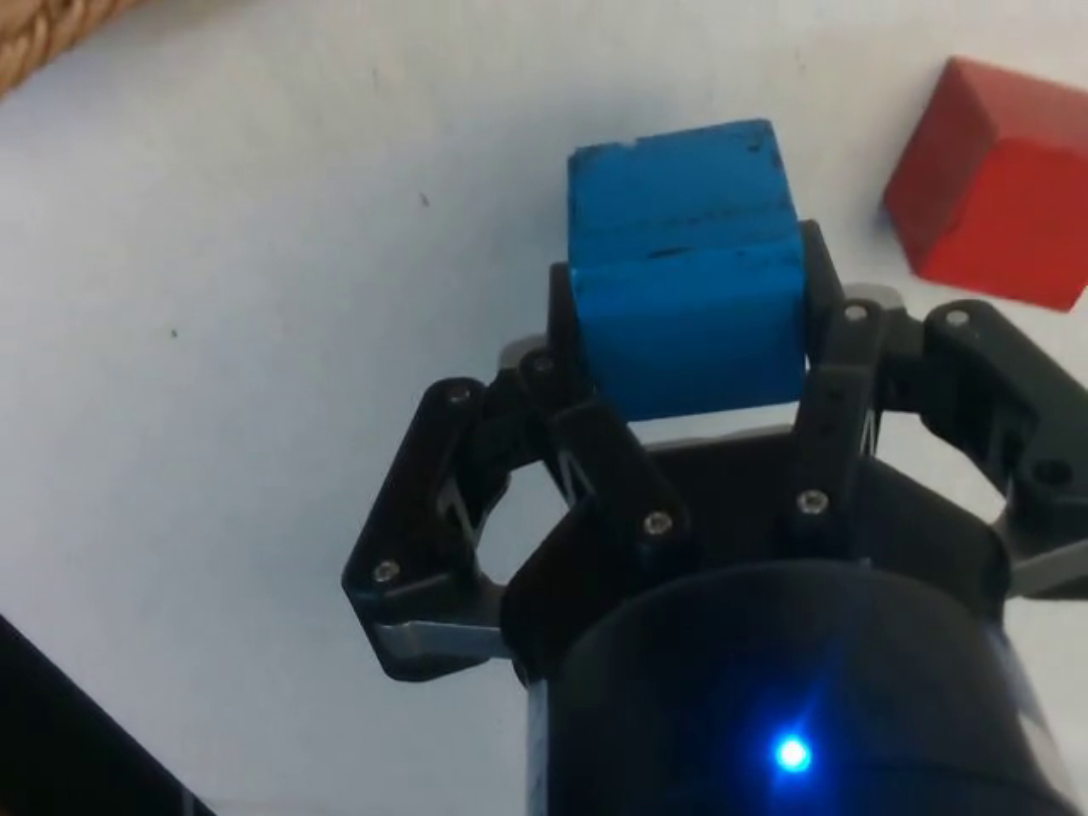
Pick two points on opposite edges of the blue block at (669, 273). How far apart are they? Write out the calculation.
Real span ≈ 4.4 cm
Opposite edges: (571, 286), (802, 257)
Span in pixels = √((802 − 571)² + (286 − 257)²) = 233 px
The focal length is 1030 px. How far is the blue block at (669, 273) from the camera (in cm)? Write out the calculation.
Depth = focal length × real span / span in pixels = 1030 × 4.4 / 233 = 19.5 cm
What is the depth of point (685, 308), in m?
0.198
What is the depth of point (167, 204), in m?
0.352
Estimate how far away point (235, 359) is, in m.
0.395
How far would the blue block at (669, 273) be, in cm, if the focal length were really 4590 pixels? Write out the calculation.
Depth = focal length × real span / span in pixels = 4590 × 4.4 / 233 = 86.7 cm
